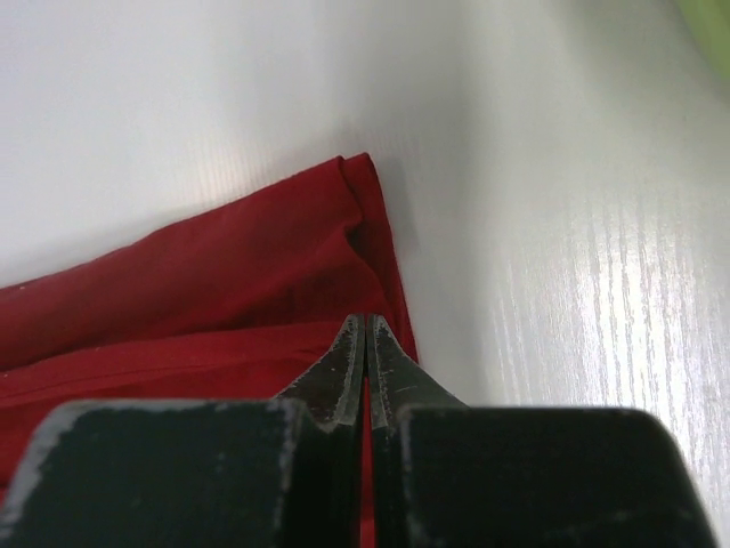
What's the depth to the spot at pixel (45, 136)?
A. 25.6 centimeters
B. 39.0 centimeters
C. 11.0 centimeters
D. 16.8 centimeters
A. 25.6 centimeters
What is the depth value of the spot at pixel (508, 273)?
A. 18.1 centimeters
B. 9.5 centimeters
A. 18.1 centimeters
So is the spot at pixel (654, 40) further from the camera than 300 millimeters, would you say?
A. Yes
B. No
B. No
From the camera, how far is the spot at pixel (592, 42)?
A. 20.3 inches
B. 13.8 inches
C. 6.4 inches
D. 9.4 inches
C. 6.4 inches
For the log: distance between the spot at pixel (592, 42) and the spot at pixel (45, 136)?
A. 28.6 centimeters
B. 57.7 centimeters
A. 28.6 centimeters
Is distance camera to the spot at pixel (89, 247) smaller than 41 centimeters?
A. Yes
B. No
A. Yes
